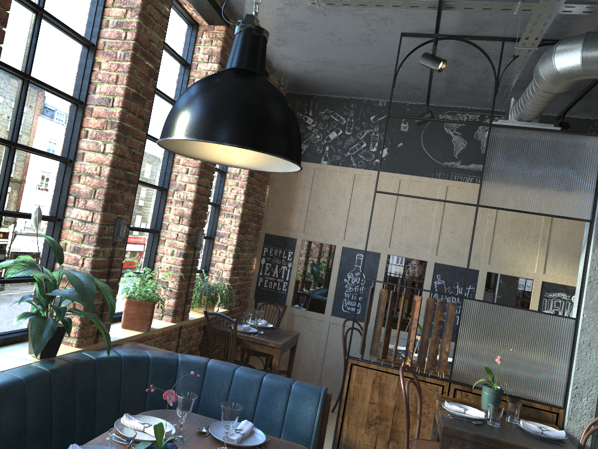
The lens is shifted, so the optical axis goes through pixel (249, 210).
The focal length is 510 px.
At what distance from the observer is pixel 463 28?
12.1 feet

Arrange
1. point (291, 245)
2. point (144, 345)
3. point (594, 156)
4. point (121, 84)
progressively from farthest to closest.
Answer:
point (291, 245) → point (594, 156) → point (144, 345) → point (121, 84)

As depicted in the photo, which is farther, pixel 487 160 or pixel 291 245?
pixel 291 245

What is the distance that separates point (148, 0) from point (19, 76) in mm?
903

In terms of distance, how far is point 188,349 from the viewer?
4405 mm

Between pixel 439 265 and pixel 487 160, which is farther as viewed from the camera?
pixel 439 265

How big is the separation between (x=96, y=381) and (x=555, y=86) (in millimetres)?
3345

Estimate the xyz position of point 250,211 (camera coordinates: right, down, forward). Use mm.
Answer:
(7, 1, 5484)

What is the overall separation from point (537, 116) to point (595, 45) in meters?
1.23

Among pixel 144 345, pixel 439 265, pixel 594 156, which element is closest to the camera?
pixel 144 345

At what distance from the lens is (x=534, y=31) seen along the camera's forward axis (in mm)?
3281

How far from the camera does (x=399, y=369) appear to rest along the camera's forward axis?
336 centimetres

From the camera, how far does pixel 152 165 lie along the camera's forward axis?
3.91 metres

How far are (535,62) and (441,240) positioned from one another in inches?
78.8

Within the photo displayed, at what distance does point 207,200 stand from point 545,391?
2810 mm

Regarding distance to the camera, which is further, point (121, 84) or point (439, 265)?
point (439, 265)

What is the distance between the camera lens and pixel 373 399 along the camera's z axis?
12.3 feet

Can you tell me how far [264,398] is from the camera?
9.42 ft

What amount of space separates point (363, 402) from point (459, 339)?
2.72 feet

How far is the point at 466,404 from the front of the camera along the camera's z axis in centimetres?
348

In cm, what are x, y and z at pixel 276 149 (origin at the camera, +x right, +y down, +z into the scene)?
(8, -20, 165)

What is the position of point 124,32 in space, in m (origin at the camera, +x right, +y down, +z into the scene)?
(-0.72, -1.02, 2.95)

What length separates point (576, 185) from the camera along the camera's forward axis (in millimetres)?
3535
